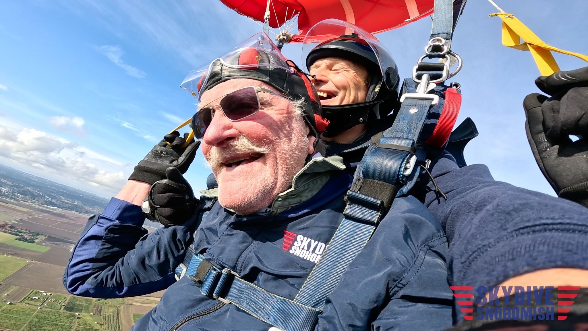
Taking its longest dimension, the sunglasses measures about 127 millimetres.
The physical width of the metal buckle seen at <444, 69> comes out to 46 millimetres.
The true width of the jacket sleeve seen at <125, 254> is 157 millimetres.
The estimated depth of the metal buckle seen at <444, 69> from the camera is 403 millimetres.
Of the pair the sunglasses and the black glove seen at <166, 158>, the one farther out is the black glove.
